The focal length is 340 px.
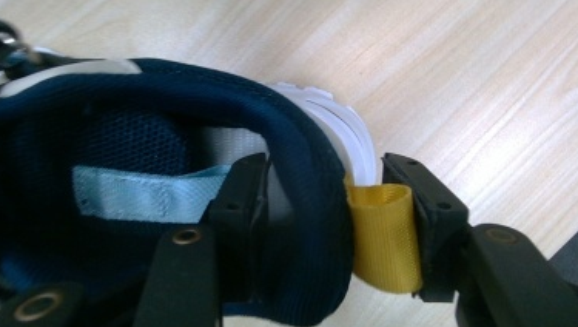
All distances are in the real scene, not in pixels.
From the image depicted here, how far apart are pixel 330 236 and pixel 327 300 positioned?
0.017 metres

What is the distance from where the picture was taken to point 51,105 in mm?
113

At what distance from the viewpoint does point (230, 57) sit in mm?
162

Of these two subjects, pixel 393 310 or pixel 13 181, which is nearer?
pixel 13 181

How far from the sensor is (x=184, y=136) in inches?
4.93

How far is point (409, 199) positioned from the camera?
0.266ft

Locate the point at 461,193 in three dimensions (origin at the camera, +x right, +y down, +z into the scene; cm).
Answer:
(9.6, 1.7, 18.5)

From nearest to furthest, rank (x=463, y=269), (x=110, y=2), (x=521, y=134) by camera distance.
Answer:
(x=463, y=269) → (x=110, y=2) → (x=521, y=134)

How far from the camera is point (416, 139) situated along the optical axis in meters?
0.178

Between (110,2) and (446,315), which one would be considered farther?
(446,315)

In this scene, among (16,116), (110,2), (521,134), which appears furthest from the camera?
(521,134)

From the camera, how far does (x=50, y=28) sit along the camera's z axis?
15.1 centimetres

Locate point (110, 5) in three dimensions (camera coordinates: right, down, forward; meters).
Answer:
(-0.082, -0.073, 0.153)

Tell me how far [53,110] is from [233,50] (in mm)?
80

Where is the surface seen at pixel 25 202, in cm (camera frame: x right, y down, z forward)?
(-9.6, 1.4, 12.3)

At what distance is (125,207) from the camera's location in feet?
0.414

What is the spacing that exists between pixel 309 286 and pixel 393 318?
13.0cm

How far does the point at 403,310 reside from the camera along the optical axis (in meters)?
0.190

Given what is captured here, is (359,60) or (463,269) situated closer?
(463,269)

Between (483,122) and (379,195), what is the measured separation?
12.8 cm

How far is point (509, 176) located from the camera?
7.33 inches

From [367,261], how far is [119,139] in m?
0.095

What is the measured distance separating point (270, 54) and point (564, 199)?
18.8 centimetres
